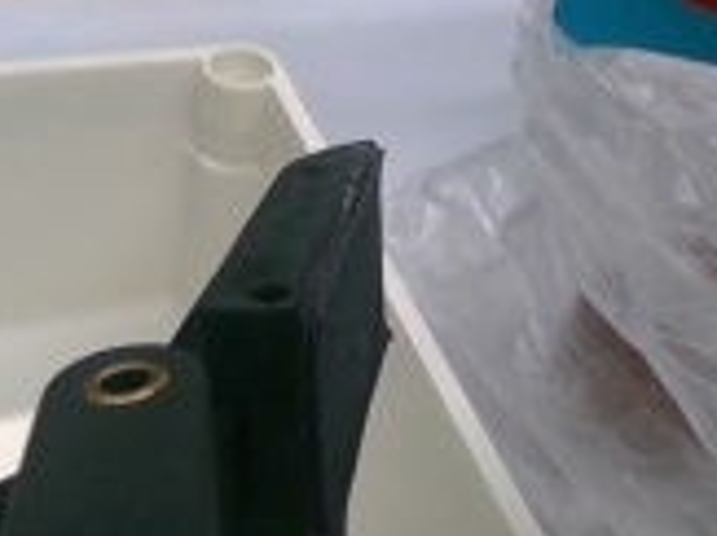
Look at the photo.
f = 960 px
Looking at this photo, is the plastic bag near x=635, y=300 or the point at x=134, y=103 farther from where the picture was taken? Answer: the point at x=134, y=103
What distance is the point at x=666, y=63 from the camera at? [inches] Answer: around 9.5in
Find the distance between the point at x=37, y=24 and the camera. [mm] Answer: around 374mm
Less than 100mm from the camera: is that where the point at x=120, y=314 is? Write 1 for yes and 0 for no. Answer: 0
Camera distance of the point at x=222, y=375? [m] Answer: around 0.076m
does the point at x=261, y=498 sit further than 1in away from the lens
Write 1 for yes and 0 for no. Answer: 1
